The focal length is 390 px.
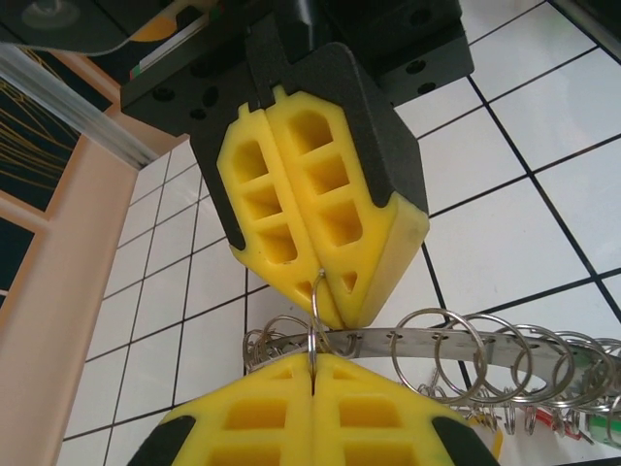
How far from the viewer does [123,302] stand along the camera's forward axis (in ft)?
1.847

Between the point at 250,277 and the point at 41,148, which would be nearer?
the point at 250,277

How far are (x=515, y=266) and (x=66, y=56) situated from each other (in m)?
0.779

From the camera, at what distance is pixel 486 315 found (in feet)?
0.669

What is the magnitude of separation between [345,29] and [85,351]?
604 mm

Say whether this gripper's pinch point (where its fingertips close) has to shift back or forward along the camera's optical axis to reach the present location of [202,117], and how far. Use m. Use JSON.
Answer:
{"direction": "forward", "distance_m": 0.039}

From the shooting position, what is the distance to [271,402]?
0.234ft

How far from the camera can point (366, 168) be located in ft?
0.297

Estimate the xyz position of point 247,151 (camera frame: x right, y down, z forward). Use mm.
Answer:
(-17, -23, 107)

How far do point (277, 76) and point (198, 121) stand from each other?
0.048m

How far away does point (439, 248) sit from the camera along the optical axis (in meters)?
0.324

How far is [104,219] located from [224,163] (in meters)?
0.706

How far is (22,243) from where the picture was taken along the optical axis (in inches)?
22.64

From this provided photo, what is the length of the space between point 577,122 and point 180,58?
0.328 meters

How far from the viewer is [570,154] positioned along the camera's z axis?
0.986 ft

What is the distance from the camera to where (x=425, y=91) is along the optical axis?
0.140 metres

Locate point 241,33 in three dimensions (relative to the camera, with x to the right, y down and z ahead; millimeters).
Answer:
(-18, -53, 100)

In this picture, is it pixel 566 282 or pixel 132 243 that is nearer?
pixel 566 282

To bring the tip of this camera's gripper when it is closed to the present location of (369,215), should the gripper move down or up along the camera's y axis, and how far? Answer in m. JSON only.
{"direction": "up", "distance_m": 0.039}

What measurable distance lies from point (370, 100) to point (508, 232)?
0.827ft

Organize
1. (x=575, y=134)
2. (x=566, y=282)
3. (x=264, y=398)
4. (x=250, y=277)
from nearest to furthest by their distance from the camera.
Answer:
(x=264, y=398) < (x=566, y=282) < (x=575, y=134) < (x=250, y=277)

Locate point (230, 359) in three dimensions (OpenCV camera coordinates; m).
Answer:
(-0.080, 0.128, 0.393)

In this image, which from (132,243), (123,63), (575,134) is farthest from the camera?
(123,63)

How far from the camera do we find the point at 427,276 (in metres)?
0.318

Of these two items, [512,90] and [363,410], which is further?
[512,90]

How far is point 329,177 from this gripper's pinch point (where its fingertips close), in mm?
50

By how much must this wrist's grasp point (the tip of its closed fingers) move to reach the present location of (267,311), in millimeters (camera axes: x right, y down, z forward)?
(-44, 44, 303)
